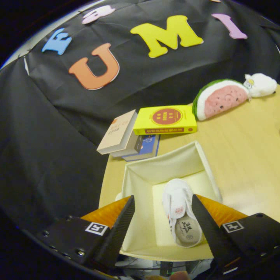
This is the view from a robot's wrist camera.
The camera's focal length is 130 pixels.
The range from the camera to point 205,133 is 0.45 m.
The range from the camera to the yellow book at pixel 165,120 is 0.51 m.
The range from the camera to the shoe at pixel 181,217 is 0.26 m.
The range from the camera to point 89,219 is 0.08 m.
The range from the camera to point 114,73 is 0.65 m.
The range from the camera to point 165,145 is 0.52 m.
